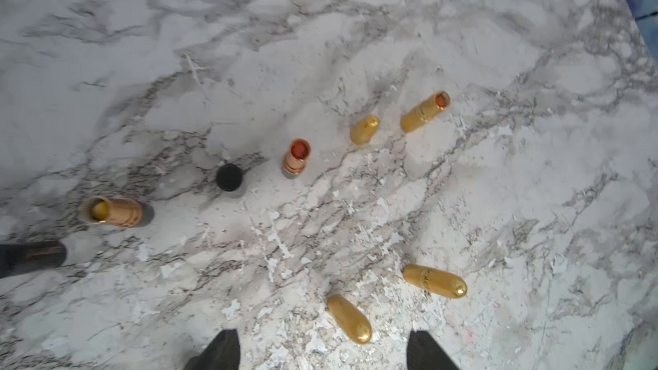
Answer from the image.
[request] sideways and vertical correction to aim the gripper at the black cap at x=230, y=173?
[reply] 2.6 in left, then 0.1 in up
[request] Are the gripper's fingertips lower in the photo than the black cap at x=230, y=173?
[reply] yes
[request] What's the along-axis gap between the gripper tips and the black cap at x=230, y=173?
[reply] 4.8 in
